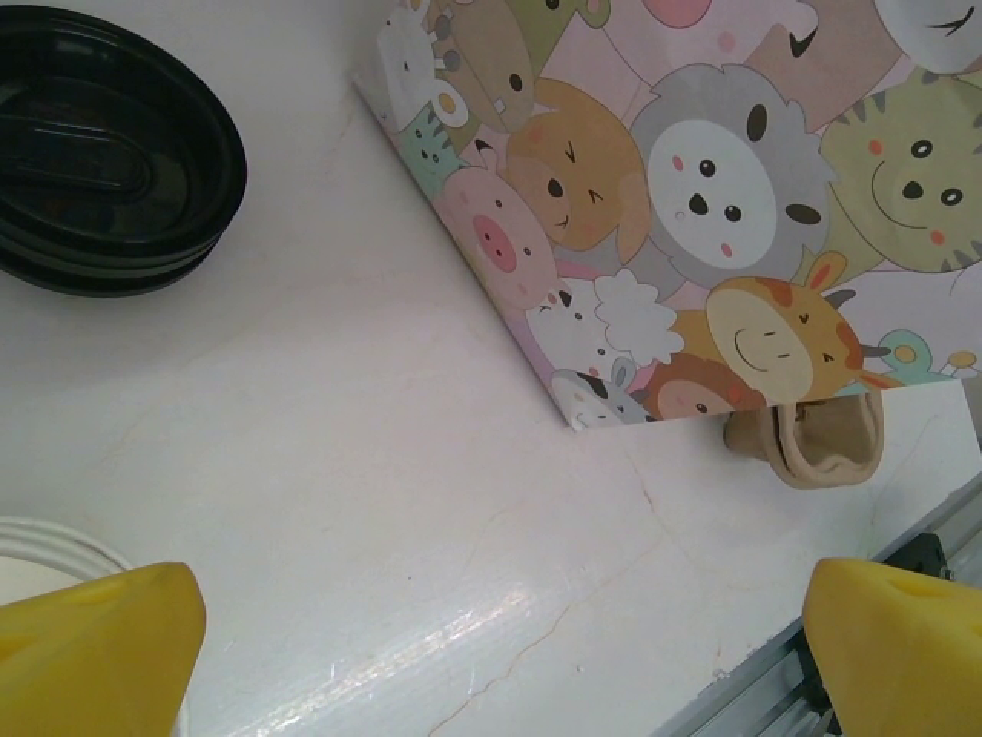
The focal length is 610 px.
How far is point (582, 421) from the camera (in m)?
0.311
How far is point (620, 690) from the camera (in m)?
0.319
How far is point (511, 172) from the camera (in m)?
0.249
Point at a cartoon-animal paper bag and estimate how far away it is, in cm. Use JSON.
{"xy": [711, 203], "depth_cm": 19.3}
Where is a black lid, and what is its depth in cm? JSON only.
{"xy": [125, 157], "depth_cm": 21.0}
